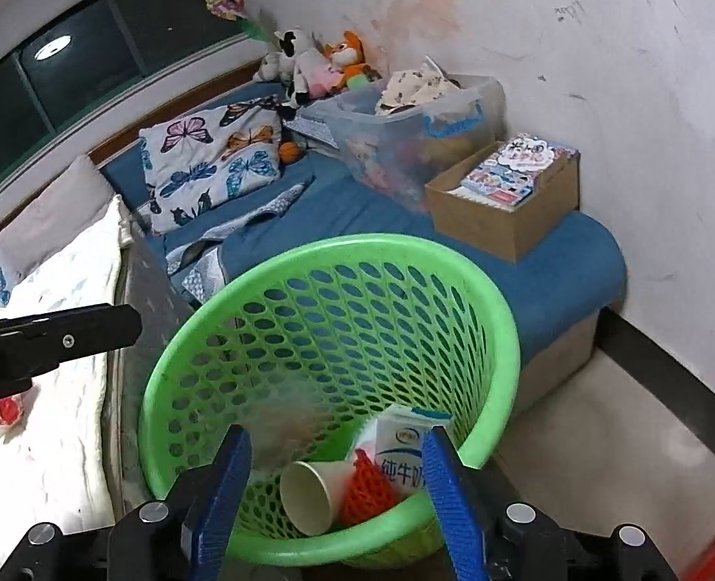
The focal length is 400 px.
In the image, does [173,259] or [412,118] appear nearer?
[412,118]

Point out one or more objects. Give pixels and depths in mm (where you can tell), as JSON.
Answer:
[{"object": "green perforated basket", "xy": [333, 246], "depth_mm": 349}, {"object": "milk carton", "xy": [404, 447], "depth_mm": 342}, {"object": "blurred brownish scrap", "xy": [291, 418], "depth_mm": 410}, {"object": "red net", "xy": [365, 492]}, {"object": "paper cup", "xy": [307, 499], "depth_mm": 340}]

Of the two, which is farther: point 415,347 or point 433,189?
point 433,189

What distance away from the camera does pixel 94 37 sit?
165.3 centimetres

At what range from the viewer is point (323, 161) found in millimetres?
1411

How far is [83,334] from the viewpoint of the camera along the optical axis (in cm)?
12.3

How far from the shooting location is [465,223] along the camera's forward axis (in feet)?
2.366

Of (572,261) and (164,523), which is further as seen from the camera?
(572,261)

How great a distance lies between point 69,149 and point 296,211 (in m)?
1.792

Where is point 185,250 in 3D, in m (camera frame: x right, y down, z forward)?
(-0.527, -0.134, 1.149)

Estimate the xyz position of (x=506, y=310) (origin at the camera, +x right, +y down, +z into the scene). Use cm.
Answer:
(9.2, 1.1, 23.4)

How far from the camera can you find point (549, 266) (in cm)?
65.9

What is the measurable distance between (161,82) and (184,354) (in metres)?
2.256

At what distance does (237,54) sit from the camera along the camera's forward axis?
1.992 metres

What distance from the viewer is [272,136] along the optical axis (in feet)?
4.903

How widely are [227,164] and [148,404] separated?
132.8 cm

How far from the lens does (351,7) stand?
3.551 ft

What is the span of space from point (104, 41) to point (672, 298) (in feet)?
9.297
